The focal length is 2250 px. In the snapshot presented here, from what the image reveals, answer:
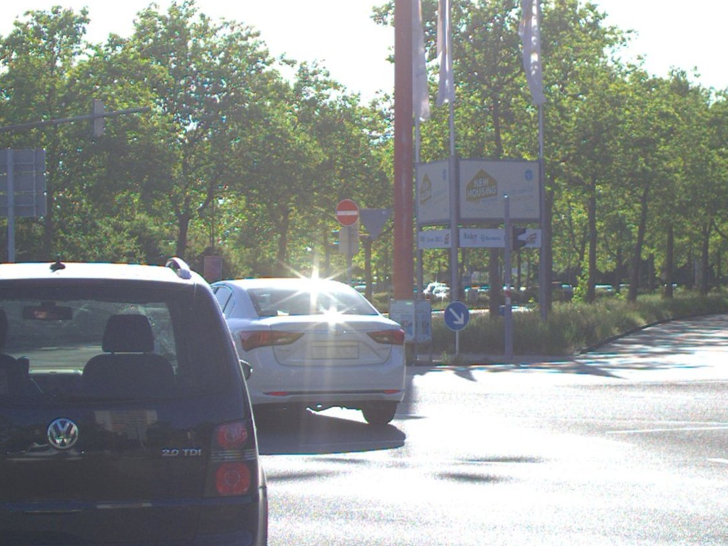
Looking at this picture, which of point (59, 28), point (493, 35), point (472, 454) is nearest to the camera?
point (472, 454)

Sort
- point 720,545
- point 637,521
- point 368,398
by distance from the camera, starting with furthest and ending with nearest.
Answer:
point 368,398, point 637,521, point 720,545

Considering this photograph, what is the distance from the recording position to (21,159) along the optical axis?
216ft

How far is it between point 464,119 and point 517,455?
44531mm

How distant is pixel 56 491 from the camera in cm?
830

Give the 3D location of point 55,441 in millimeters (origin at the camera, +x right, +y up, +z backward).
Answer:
(-1139, -617, -8280)

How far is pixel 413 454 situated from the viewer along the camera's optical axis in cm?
1914

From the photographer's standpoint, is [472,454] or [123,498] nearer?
[123,498]

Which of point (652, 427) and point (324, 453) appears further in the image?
point (652, 427)

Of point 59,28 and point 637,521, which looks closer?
point 637,521

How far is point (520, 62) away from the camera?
2363 inches

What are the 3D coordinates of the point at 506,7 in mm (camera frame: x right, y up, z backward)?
(3955, 7298, -62338)

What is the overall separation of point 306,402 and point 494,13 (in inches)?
1633

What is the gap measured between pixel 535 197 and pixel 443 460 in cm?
3829

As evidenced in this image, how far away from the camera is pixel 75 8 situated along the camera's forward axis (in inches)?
3119

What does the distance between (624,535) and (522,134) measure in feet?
164

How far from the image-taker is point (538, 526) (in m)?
13.7

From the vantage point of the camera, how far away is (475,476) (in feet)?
56.0

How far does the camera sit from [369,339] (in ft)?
68.5

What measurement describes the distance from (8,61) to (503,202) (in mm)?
29346

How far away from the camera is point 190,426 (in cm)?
835

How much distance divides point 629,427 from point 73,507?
14.4 meters

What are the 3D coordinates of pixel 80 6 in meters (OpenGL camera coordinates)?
(-9.98, 9.33, -79.26)
